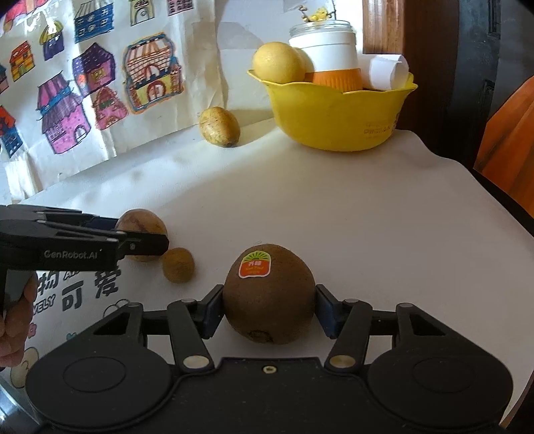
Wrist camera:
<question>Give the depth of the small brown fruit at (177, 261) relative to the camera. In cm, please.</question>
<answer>approx. 18.3 cm</answer>
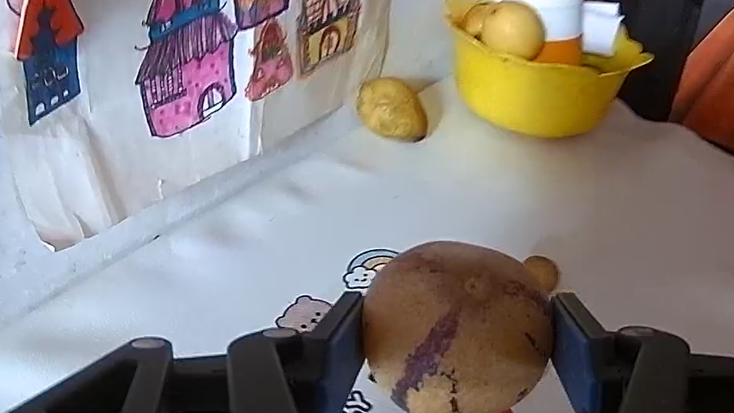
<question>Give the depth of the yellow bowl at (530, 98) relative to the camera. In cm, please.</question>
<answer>approx. 56.9 cm</answer>
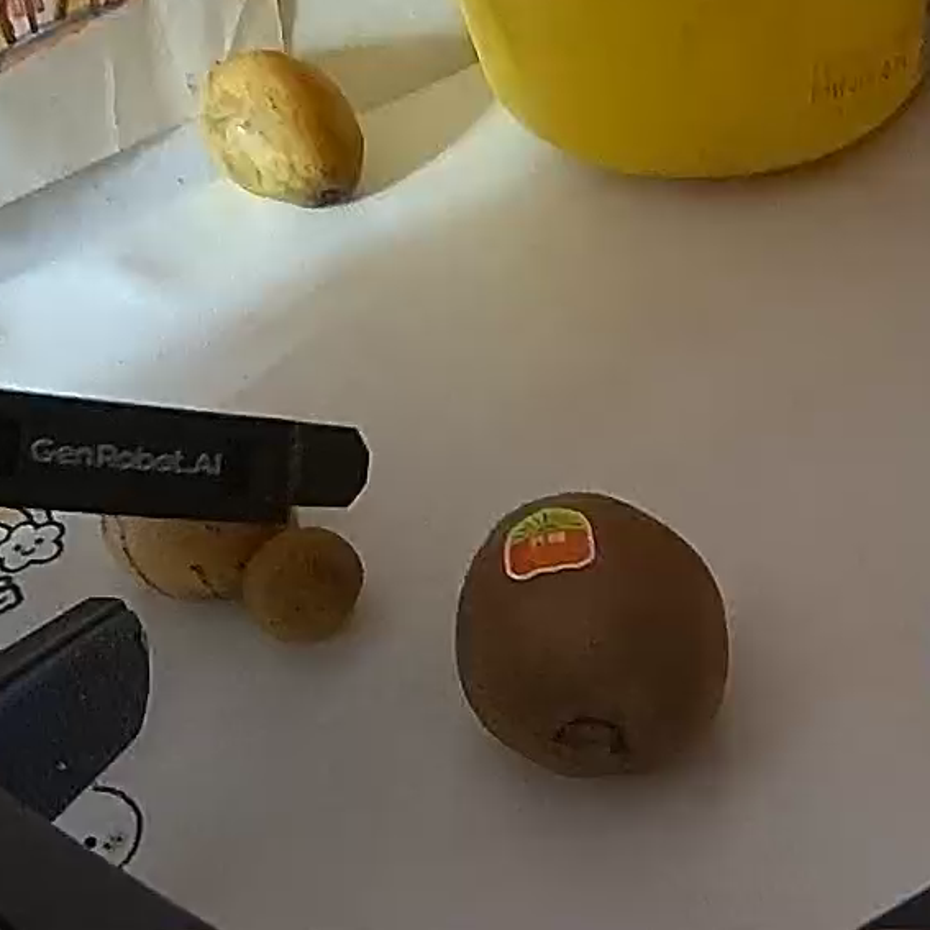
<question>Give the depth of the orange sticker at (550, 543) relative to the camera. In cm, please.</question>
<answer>approx. 24.6 cm</answer>
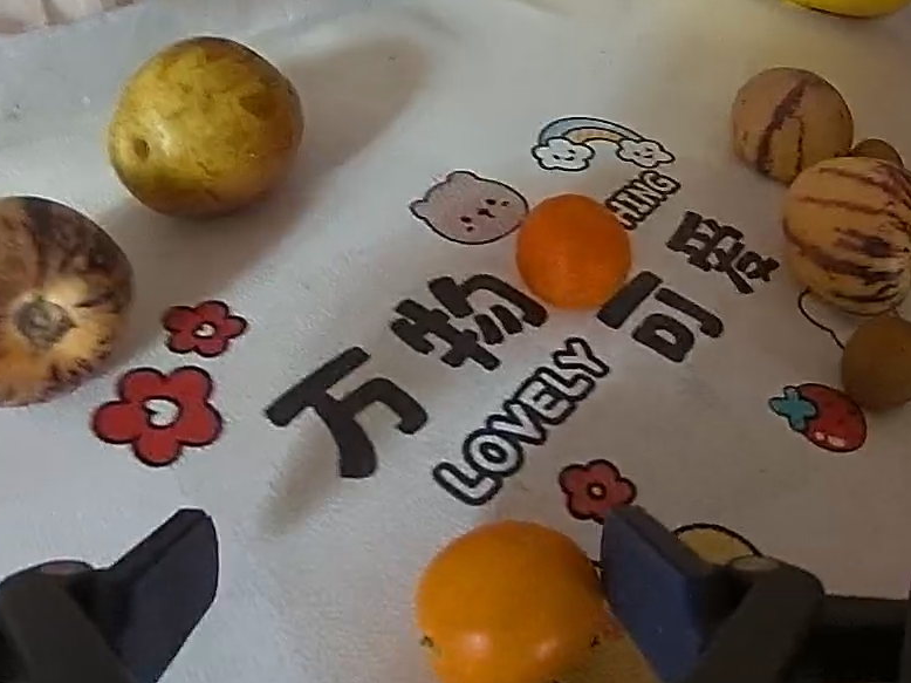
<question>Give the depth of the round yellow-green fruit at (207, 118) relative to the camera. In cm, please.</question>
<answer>approx. 22.7 cm</answer>
